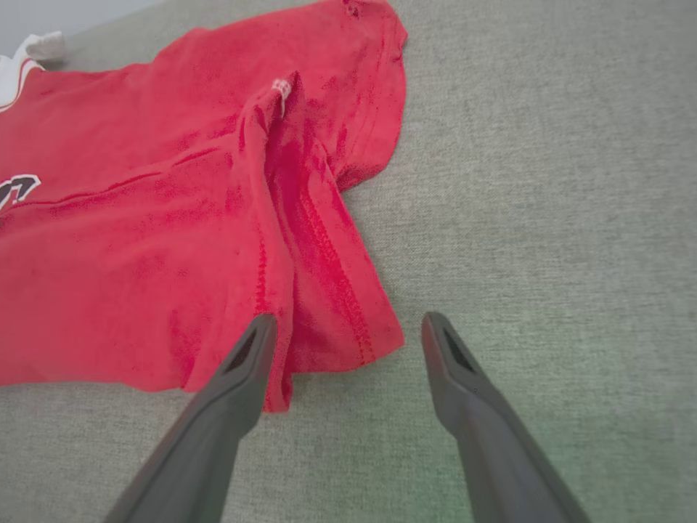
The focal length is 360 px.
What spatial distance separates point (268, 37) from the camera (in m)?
0.174

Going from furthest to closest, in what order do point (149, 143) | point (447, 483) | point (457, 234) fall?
point (149, 143)
point (457, 234)
point (447, 483)

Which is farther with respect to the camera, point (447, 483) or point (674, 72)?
point (674, 72)

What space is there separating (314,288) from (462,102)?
0.373ft

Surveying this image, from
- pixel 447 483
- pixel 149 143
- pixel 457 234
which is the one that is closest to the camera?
pixel 447 483

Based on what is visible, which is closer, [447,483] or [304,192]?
[447,483]

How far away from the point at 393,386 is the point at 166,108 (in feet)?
0.589

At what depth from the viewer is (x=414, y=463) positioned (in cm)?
12.7

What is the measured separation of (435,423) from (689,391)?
8.3cm

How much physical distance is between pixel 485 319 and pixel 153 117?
193 millimetres

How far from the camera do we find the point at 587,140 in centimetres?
15.0

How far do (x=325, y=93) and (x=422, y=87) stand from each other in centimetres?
5.1

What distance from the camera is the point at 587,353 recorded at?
0.409 feet

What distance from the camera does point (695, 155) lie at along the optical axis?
0.454ft

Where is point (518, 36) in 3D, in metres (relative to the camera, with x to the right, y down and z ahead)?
(0.086, -0.114, 0.180)

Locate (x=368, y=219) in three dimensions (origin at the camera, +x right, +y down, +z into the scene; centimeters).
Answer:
(0.9, -1.9, 15.9)

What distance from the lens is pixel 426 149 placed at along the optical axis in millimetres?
165

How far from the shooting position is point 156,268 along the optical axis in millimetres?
159

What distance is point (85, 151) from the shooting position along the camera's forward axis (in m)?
0.198

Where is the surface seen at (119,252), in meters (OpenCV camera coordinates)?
(-0.108, -0.004, 0.166)

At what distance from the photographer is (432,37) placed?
192 mm

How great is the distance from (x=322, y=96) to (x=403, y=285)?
0.309ft
